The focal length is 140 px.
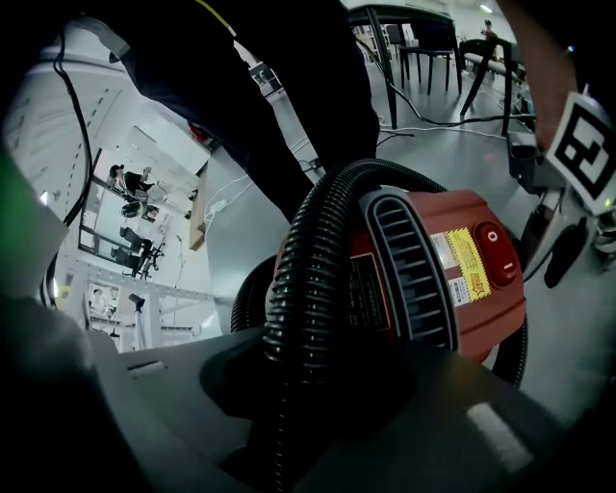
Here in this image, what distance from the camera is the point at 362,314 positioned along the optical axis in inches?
4.11

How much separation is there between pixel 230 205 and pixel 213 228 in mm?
241

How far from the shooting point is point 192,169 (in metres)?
2.71

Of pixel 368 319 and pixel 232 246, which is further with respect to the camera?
pixel 232 246

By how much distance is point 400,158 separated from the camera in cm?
60.2

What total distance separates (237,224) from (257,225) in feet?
0.68

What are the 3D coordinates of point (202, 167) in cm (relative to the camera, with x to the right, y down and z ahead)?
(-254.2, -201.2, 277.9)

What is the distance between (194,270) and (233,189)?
4.036 feet

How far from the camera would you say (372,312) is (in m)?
0.10

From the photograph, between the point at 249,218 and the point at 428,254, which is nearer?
the point at 428,254

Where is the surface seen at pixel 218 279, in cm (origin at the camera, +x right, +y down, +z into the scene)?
(-57.6, 18.9, 84.8)

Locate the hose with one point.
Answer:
(308, 261)

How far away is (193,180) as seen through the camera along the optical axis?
2.48 metres

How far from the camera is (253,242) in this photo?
0.82 m

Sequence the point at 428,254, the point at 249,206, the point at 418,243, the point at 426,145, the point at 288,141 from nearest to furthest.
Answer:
the point at 428,254, the point at 418,243, the point at 426,145, the point at 249,206, the point at 288,141

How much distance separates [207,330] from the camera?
0.91 metres

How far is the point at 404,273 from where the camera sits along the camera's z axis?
0.09 m

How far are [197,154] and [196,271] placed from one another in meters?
2.86
